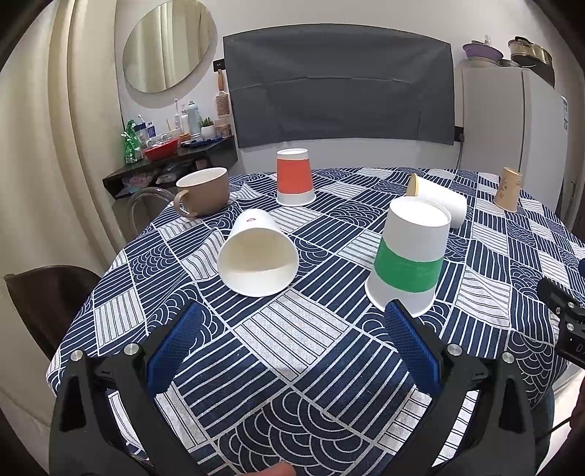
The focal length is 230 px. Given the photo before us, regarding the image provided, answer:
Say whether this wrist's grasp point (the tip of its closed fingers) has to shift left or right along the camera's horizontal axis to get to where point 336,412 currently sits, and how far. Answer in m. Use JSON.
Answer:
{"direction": "right", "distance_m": 0.030}

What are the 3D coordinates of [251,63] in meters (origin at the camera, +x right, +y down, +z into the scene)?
(-0.184, -0.797, 0.794)

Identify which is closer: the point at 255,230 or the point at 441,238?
the point at 441,238

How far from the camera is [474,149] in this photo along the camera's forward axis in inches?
32.34

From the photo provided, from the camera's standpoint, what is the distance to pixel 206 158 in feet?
2.46

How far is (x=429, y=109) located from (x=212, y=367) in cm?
126.6

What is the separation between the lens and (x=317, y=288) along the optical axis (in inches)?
8.68

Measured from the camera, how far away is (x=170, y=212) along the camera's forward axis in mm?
420

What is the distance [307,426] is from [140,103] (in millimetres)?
1395

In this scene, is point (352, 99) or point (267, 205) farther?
point (352, 99)

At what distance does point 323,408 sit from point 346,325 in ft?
0.25

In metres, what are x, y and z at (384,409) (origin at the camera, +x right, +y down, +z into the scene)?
(0.063, 0.115, 0.112)

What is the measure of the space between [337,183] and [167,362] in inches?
18.02

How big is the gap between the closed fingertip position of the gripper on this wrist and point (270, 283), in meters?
0.10

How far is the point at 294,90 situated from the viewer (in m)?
0.86

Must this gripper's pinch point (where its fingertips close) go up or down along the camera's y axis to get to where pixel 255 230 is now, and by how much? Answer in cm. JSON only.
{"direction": "up", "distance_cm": 4.3}

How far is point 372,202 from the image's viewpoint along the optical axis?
375 millimetres

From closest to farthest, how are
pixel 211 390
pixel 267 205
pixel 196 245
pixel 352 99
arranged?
pixel 211 390
pixel 196 245
pixel 267 205
pixel 352 99

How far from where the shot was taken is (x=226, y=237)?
311 mm

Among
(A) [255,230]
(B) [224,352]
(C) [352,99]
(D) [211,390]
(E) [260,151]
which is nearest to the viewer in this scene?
(D) [211,390]

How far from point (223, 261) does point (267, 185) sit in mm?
324

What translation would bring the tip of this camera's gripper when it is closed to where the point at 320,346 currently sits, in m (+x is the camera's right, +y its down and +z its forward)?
(0.023, 0.051, 0.034)

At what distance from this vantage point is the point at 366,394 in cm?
12.4

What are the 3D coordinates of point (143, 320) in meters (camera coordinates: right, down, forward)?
(-0.157, 0.087, 0.192)

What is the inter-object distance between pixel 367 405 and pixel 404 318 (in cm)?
8.1

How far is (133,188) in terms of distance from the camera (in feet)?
2.80
